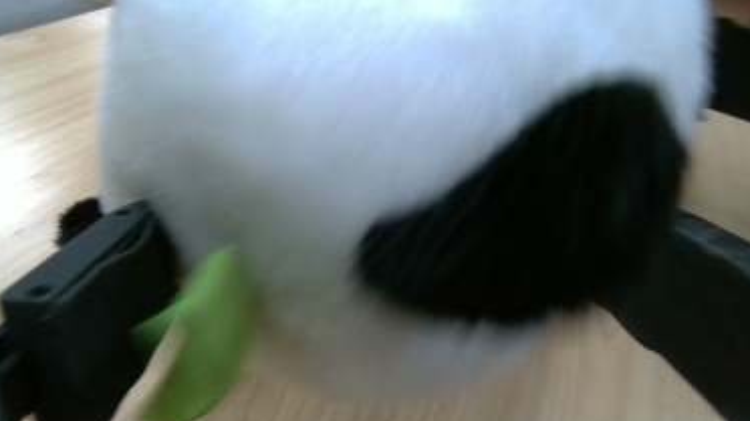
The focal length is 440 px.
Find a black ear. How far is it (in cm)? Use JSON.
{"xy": [539, 232], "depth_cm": 6.7}
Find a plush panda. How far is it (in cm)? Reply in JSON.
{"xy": [402, 125], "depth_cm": 6.4}
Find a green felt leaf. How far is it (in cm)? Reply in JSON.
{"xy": [210, 315], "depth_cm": 7.2}
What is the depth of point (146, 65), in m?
0.08
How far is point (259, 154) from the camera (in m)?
0.07
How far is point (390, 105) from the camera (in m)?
0.06
